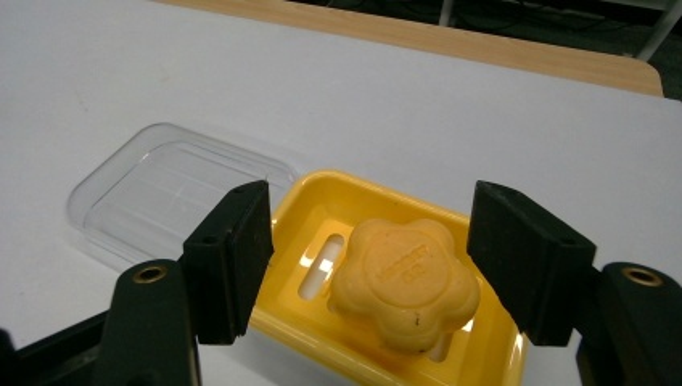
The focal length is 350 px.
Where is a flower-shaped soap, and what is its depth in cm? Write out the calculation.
Pixel: (407, 280)
Edge pixels: (349, 242), (469, 321)
Size in the image = √((469 - 349)² + (321 - 242)²) = 144 px
Physical size ≈ 6.1 cm
Distance = focal length · physical size / size in the image = 350 · 6.1 / 144 = 14.8 cm
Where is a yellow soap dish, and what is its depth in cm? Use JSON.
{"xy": [322, 211], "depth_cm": 20.7}
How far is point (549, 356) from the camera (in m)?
0.169
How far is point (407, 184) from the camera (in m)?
0.236
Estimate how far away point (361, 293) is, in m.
0.146
